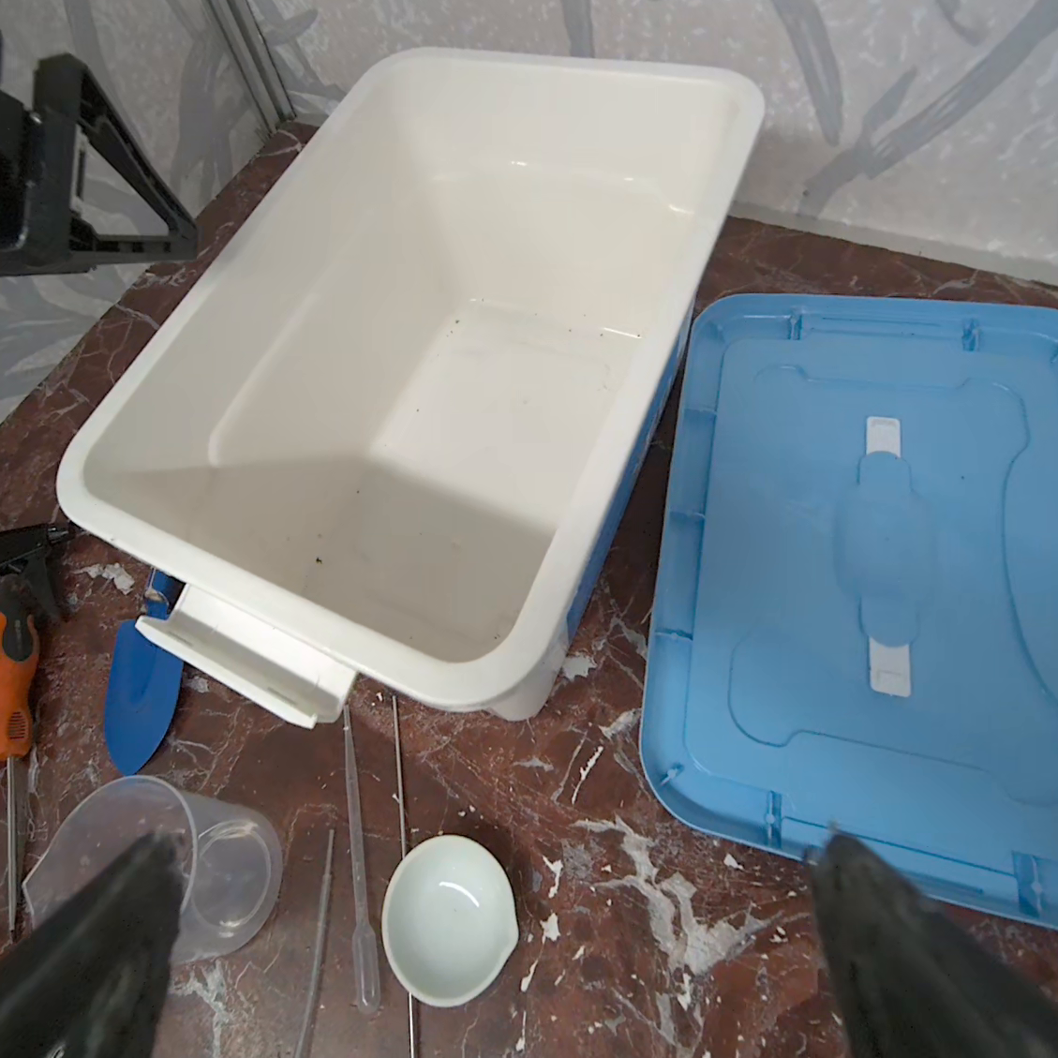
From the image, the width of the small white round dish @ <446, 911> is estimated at 2.6 in.
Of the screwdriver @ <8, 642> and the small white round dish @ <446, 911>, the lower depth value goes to the small white round dish.
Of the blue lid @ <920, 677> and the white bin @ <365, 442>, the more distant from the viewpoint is the white bin.
